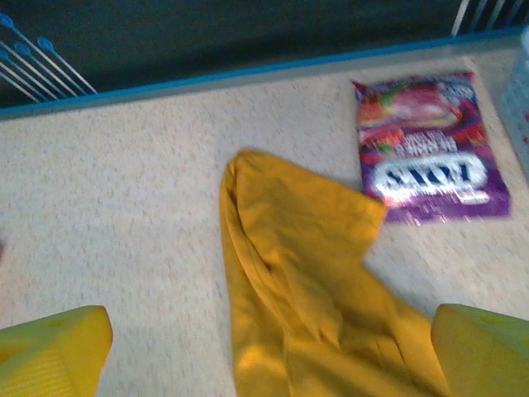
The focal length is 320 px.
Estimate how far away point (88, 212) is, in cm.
41.3
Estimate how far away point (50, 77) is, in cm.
46.7
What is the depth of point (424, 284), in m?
0.297
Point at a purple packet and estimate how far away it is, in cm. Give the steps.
Location: (428, 163)
Endpoints: (425, 76), (439, 221)
Size in the image = √((439 - 425)² + (221 - 76)²) = 146 px
True size ≈ 15.0 cm
Distance from the camera = focal length × true size / size in the image = 320 × 15.0 / 146 = 32.9 cm
